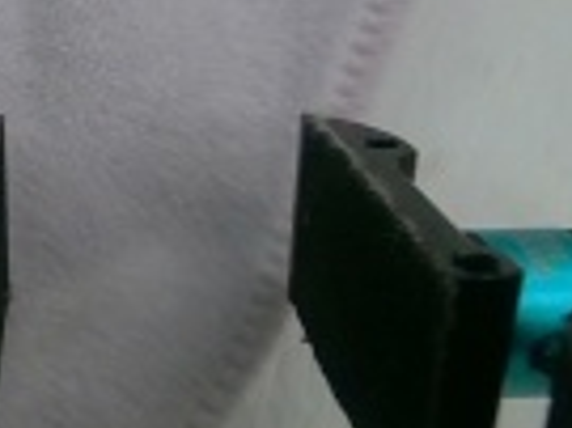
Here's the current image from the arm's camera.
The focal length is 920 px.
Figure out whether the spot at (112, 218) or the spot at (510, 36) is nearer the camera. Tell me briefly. the spot at (112, 218)
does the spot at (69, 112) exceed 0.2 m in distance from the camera Nope
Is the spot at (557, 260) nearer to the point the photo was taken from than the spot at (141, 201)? Yep
